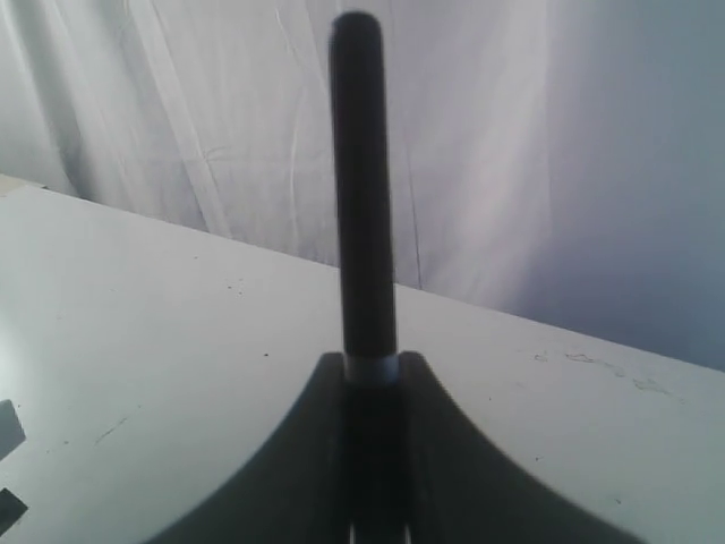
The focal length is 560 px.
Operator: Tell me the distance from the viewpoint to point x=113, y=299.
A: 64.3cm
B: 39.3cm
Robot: A
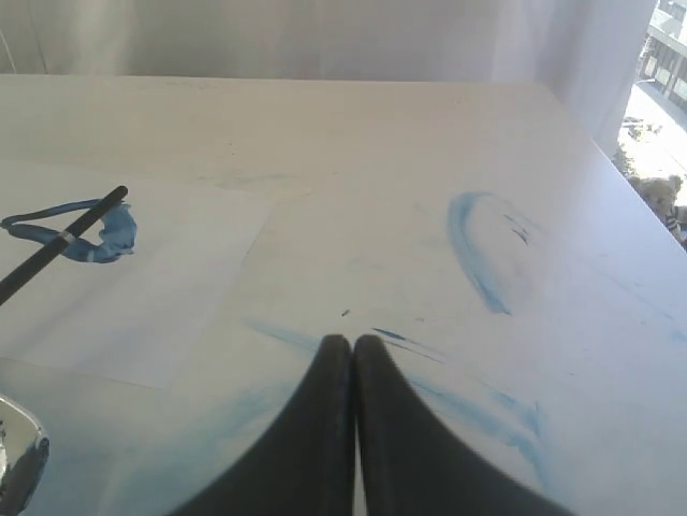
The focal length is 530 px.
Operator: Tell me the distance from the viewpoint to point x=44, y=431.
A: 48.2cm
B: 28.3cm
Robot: B
